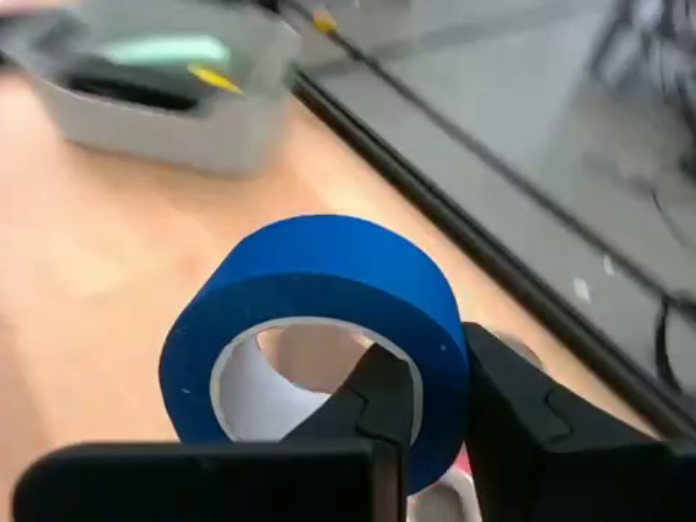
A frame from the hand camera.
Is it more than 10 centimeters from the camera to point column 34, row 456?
Yes
